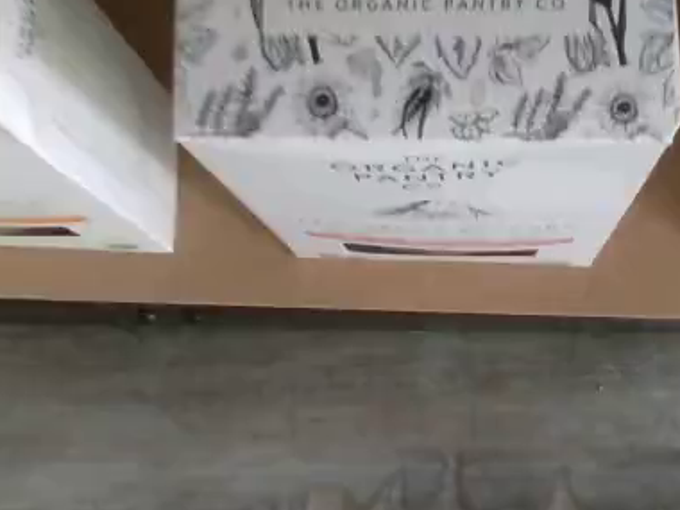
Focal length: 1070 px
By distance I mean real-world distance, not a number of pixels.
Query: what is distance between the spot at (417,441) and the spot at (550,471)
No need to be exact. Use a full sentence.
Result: From the spot at (417,441) to the spot at (550,471) it is 6cm.
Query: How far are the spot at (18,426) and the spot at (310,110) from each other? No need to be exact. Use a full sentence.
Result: Measured in 3D, the distance from the spot at (18,426) to the spot at (310,110) is 31cm.
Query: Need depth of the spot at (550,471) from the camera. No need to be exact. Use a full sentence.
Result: The estimated depth of the spot at (550,471) from the camera is 48cm.
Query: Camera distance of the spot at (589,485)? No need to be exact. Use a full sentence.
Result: Looking through the camera, the spot at (589,485) is about 48cm away.
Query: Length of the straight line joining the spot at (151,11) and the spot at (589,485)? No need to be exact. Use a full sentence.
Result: The Euclidean distance from the spot at (151,11) to the spot at (589,485) measures 28cm.
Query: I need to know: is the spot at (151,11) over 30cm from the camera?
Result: yes
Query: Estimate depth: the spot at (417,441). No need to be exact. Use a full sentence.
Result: The spot at (417,441) sits 49cm from the camera.
